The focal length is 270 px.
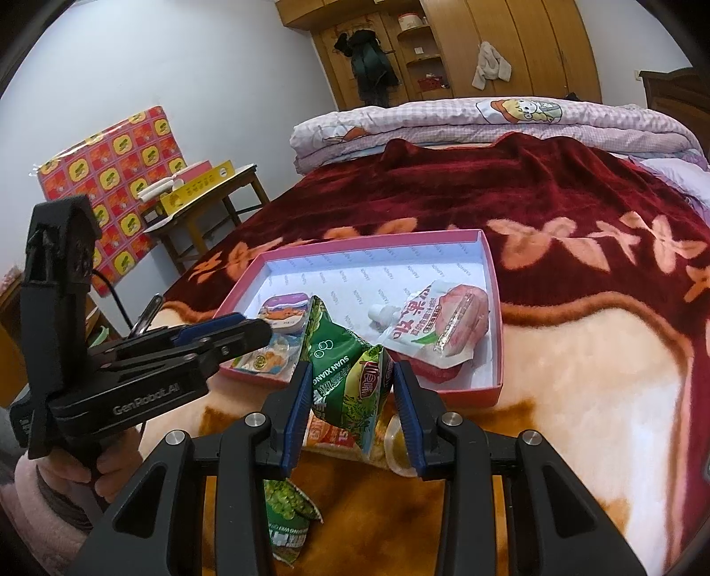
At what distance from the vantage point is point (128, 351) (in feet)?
0.435

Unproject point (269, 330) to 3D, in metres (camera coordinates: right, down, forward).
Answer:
(-0.058, 0.022, 0.174)

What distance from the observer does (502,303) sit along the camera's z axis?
0.221m

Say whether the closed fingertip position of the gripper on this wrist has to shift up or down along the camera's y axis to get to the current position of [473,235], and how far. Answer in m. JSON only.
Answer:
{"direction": "up", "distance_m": 0.100}

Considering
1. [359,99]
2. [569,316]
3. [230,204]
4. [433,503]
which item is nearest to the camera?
[433,503]

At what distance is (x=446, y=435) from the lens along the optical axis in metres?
0.072

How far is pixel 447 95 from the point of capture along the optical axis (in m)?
2.090

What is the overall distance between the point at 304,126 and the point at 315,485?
1.200m

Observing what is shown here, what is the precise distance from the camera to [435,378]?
0.559ft

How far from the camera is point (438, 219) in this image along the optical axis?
0.357 m

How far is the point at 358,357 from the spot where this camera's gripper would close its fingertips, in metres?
0.017

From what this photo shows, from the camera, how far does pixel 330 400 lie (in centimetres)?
10.9

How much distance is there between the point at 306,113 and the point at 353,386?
9.875 feet

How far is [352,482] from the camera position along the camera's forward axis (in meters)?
0.153

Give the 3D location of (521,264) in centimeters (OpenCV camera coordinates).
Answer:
(17.0, -3.4, 24.4)

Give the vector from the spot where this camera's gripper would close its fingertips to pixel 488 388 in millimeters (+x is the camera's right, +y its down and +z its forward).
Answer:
(77, 17, 12)

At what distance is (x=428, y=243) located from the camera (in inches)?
10.99

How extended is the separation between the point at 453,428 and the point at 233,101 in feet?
7.542

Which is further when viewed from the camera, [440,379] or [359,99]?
[359,99]

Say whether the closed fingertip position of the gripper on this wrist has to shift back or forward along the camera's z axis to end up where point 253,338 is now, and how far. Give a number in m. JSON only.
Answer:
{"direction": "forward", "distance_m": 0.033}

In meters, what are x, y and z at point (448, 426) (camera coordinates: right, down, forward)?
(0.028, 0.039, 0.073)

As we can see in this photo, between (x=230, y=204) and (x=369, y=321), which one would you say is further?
(x=230, y=204)

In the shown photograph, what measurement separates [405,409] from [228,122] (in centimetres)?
215.5

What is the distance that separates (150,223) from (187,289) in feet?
3.408

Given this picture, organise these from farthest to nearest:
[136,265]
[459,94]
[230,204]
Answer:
[459,94], [230,204], [136,265]

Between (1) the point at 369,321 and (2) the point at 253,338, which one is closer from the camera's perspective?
(2) the point at 253,338

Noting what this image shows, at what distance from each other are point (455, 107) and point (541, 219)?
74.7 cm
